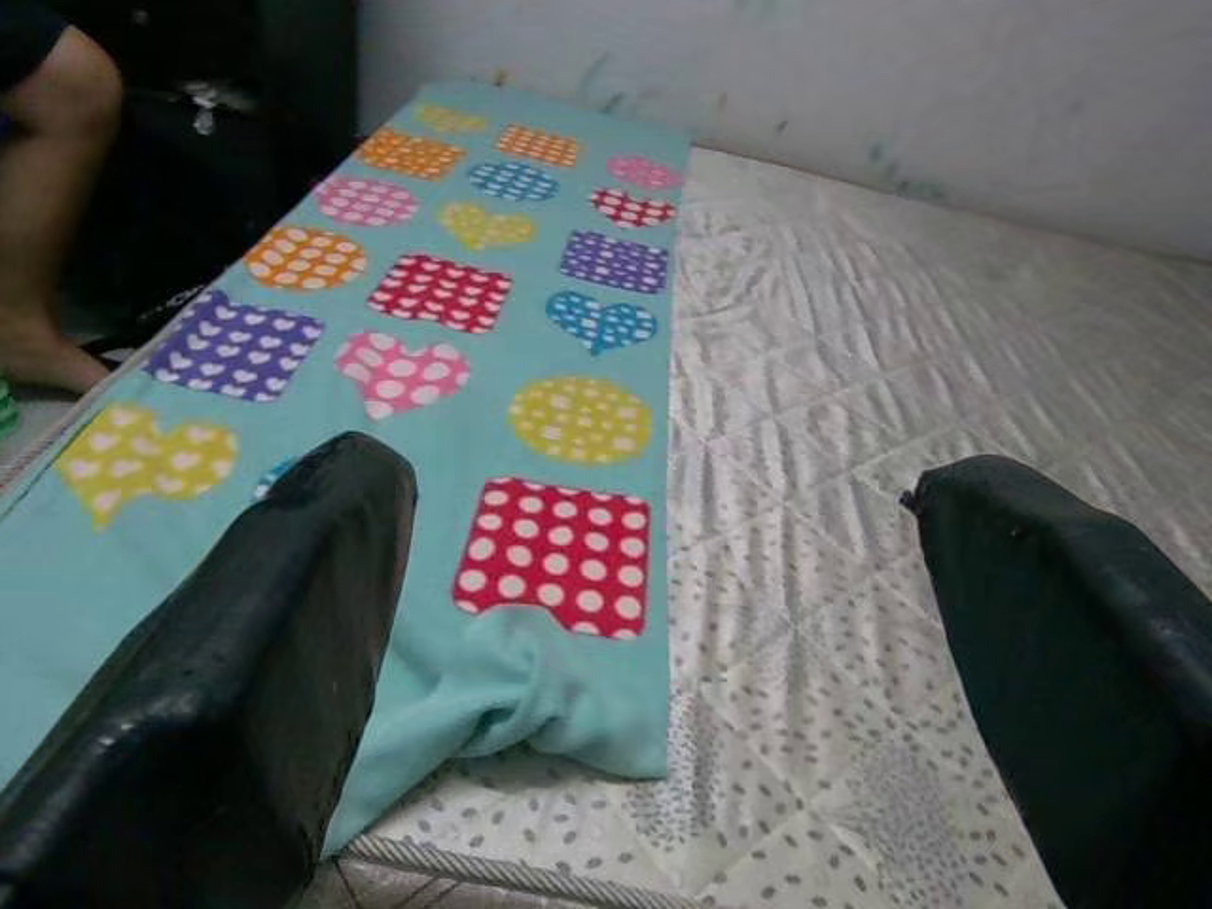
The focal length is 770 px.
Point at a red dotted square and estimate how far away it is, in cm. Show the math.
Location: (561, 550)
Endpoints: (469, 540), (646, 571)
Size in pixels = √((646 − 469)² + (571 − 540)²) = 180 px
Real size ≈ 13.7 cm
Depth = focal length × real size / size in pixels = 770 × 13.7 / 180 = 58.6 cm
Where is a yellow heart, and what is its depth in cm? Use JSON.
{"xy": [120, 463], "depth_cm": 57.1}
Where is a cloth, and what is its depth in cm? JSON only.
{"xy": [402, 313], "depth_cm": 81.2}
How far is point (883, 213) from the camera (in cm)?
138.9
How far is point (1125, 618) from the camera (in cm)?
6.4
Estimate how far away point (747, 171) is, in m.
1.412
